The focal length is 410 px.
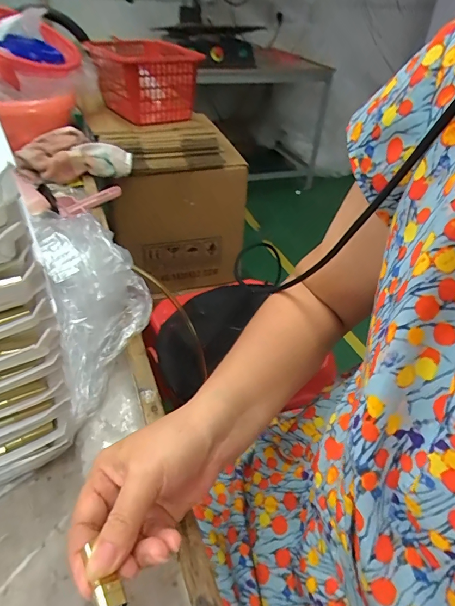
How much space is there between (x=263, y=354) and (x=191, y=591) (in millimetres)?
172

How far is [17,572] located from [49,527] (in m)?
0.033

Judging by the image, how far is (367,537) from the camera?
0.218m

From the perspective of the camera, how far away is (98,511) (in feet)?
0.832

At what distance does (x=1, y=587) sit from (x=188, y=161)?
76.5 cm

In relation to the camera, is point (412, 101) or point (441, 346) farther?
point (412, 101)

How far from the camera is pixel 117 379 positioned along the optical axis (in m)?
0.438

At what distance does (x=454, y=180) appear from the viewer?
0.697 ft

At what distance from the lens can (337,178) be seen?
2449 mm

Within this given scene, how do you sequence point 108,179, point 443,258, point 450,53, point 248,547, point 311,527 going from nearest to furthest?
point 443,258 < point 450,53 < point 311,527 < point 248,547 < point 108,179

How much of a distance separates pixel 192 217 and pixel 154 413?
25.40 inches

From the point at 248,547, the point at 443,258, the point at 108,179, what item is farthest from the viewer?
the point at 108,179

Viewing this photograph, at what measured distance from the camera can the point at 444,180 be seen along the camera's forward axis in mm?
224

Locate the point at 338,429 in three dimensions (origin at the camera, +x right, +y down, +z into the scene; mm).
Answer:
(90, 103, 331)

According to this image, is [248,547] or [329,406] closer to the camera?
[248,547]

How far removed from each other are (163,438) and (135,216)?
0.691 metres

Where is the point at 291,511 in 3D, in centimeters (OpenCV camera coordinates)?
(5.7, 18.3, 35.8)

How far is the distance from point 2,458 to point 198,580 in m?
0.179

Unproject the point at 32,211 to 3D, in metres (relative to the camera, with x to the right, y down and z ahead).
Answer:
(-0.278, -0.130, 0.582)

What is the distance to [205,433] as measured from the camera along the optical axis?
0.278m

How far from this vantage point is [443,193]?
21.9 cm

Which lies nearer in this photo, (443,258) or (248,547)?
(443,258)

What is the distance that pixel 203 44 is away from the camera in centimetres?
168.4
